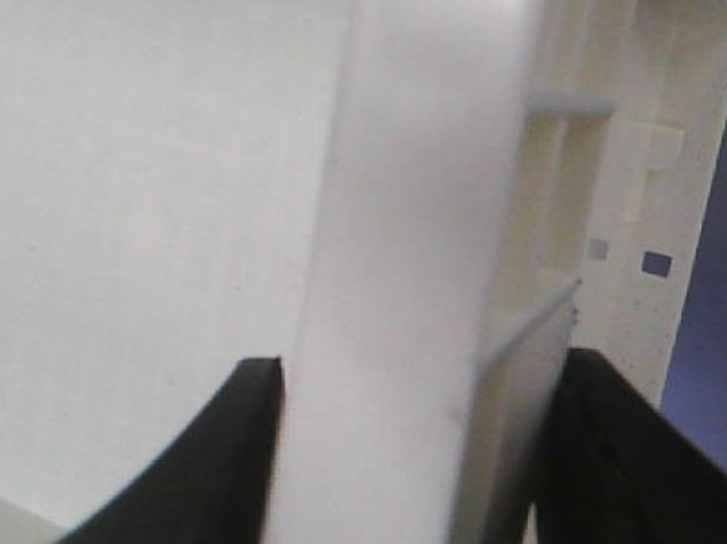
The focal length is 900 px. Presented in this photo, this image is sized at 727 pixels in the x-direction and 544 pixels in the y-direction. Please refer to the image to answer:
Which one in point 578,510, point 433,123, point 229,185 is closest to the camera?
point 433,123

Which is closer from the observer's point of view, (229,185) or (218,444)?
(218,444)

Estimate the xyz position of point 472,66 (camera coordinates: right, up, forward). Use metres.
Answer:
(0.009, 0.017, 0.075)

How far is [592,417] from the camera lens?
99 mm

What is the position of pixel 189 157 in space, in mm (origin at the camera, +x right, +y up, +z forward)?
(-63, 42, 332)

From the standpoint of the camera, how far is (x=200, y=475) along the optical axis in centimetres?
9.1

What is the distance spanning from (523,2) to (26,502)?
0.35m

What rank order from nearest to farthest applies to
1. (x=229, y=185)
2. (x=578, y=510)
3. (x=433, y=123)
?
1. (x=433, y=123)
2. (x=578, y=510)
3. (x=229, y=185)

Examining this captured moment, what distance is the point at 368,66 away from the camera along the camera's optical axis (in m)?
0.08

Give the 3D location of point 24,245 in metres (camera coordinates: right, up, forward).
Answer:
(-0.132, 0.011, 0.365)

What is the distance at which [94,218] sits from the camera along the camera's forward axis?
350mm

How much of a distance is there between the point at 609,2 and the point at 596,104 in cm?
1.5

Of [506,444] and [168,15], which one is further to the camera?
[168,15]

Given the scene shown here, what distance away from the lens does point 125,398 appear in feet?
1.14

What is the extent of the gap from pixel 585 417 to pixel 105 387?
0.913 ft

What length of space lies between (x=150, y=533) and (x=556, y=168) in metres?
0.06

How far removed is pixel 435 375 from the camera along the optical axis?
8.0 centimetres

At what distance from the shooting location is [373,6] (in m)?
0.08

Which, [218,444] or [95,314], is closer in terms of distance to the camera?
[218,444]

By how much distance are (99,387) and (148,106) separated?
107mm

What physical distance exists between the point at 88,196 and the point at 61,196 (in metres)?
0.01

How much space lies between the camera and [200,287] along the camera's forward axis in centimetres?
33.2

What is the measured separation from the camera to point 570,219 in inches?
4.61
